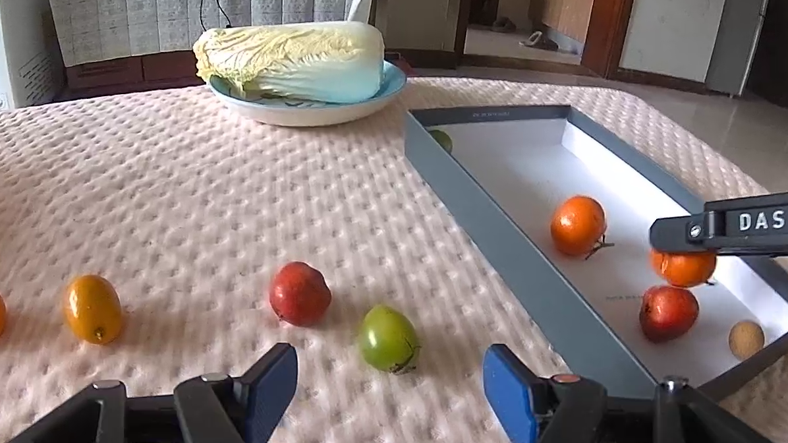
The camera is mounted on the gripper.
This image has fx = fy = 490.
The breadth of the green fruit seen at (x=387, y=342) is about 3cm.
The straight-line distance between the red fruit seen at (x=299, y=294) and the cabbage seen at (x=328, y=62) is 29cm.
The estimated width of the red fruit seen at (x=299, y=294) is 3cm.
